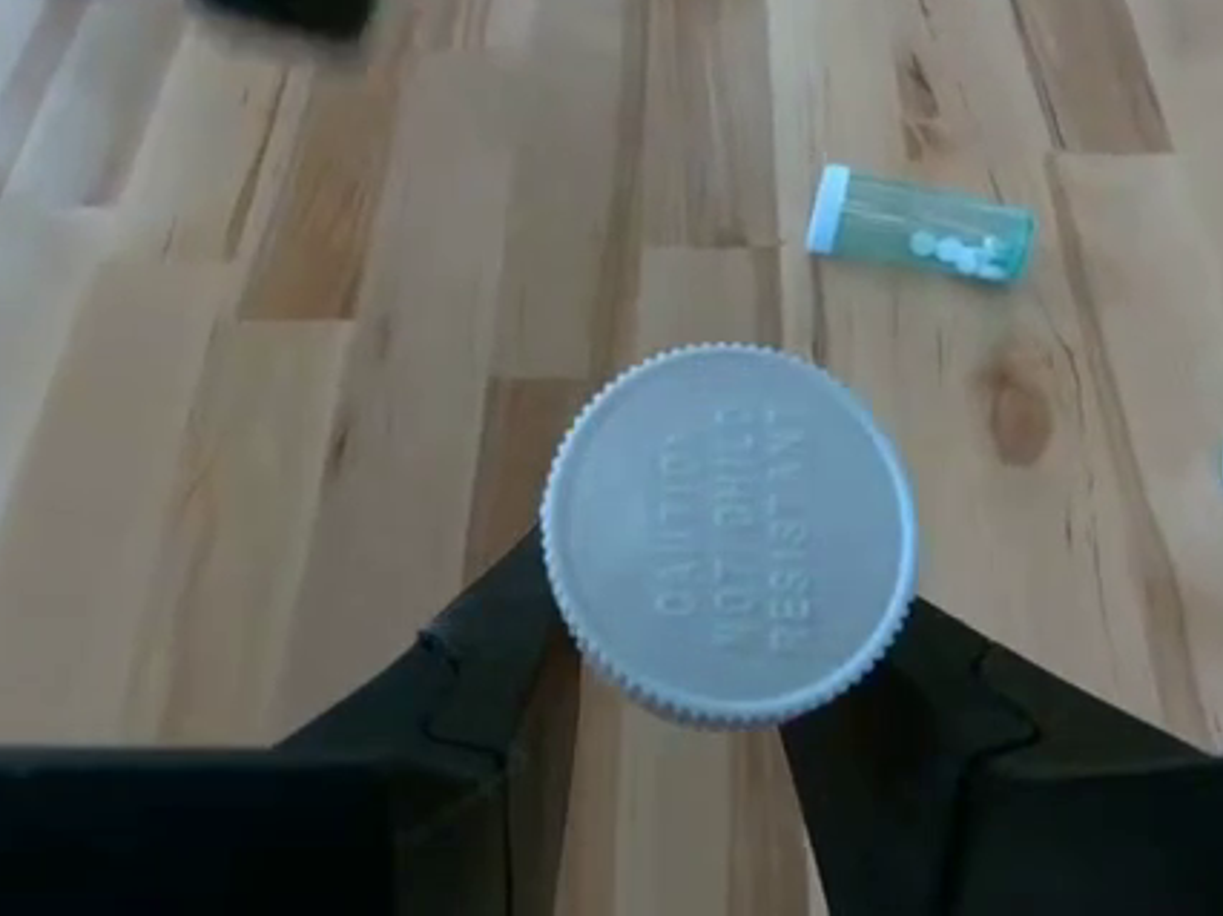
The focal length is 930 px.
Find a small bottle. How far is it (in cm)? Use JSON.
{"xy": [888, 222], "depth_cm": 27.9}
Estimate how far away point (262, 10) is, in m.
0.091
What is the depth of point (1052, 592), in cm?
24.1
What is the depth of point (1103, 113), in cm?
31.5
